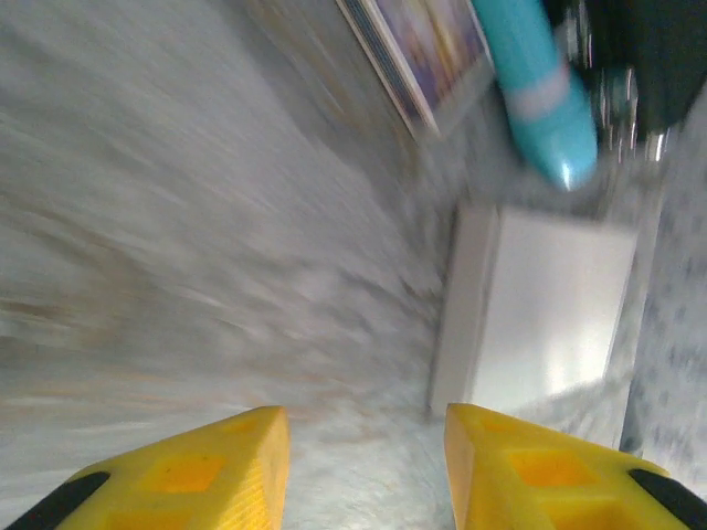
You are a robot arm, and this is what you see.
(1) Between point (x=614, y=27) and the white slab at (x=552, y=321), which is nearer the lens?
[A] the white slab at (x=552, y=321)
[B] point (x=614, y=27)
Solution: B
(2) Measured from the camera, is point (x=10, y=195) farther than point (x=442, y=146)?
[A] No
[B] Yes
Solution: A
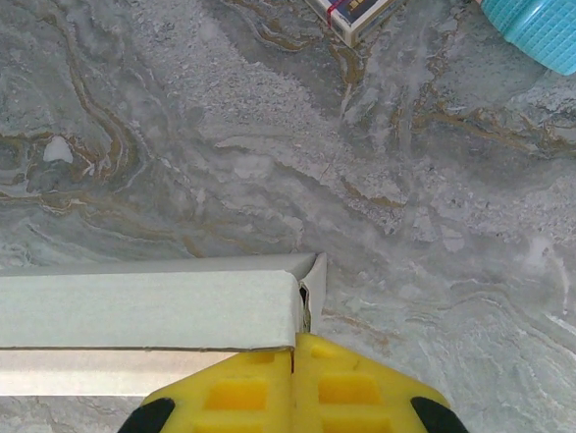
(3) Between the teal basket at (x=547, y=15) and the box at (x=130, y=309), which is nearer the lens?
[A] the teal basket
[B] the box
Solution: B
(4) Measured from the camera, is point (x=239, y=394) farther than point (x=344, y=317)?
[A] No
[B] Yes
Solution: A
